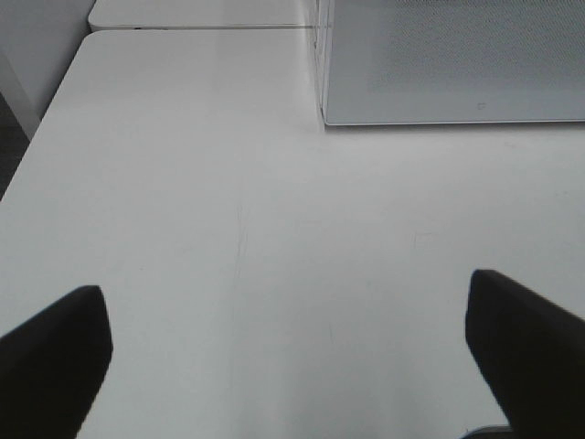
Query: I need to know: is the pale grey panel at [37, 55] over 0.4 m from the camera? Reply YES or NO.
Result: YES
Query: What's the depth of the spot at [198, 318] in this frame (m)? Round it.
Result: 0.40 m
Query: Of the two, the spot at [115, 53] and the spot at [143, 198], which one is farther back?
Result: The spot at [115, 53]
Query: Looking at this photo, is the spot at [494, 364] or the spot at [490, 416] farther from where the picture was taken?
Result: The spot at [490, 416]
